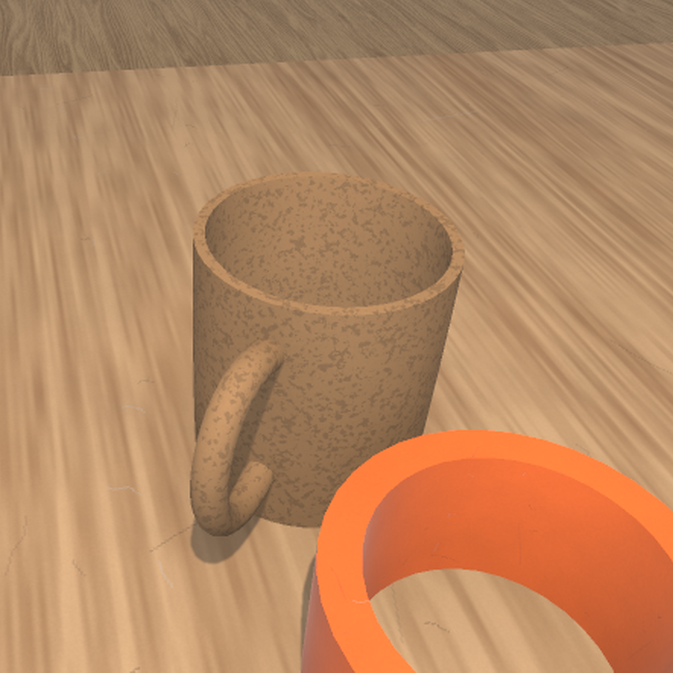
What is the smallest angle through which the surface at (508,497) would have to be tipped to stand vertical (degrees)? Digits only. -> 0
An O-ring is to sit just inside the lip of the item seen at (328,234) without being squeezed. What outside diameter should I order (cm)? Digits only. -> 7.2
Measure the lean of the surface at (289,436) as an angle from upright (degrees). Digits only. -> 1
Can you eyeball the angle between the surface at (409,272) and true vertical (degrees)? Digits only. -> 0
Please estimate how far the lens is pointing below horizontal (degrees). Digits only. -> 38
